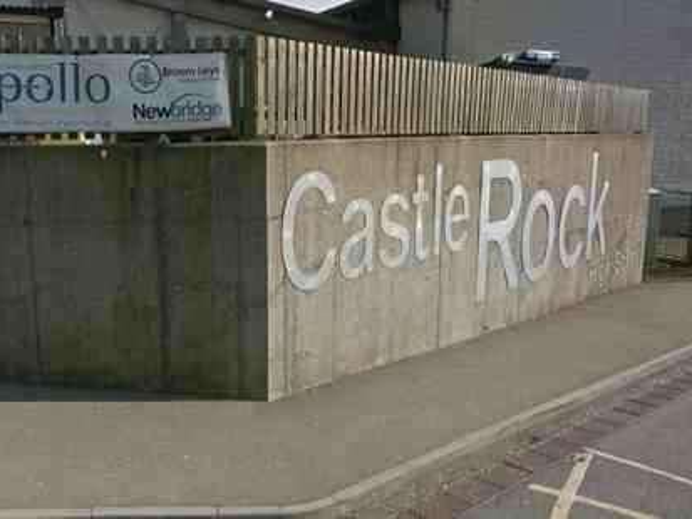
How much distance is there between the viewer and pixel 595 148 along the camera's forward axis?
9444 mm

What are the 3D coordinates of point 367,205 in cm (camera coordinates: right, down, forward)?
(20, -48, 635)

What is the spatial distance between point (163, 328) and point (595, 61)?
1375cm

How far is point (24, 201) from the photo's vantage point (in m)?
5.76

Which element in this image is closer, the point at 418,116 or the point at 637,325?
the point at 418,116

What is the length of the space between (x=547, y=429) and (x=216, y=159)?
3.30m

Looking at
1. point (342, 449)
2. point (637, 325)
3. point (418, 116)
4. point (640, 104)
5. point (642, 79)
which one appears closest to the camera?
point (342, 449)

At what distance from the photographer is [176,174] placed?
560 centimetres

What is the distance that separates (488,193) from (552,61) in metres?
4.28

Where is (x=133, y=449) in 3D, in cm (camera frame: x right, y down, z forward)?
(-137, 123, 480)

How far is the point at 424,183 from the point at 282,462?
10.6 ft

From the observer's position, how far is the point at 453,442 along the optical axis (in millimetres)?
4975

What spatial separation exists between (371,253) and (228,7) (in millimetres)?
9545

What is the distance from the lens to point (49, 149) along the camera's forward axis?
566cm

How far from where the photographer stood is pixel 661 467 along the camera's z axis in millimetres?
4836

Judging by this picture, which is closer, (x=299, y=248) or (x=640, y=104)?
(x=299, y=248)

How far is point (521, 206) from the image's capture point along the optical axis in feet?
26.9

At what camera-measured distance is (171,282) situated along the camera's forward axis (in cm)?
576

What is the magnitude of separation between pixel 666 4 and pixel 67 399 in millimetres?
16469

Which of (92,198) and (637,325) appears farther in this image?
(637,325)

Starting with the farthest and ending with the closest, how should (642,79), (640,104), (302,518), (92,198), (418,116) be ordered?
(642,79)
(640,104)
(418,116)
(92,198)
(302,518)

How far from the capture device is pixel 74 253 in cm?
581

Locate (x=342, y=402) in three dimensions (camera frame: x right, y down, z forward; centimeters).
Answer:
(-2, 114, 575)
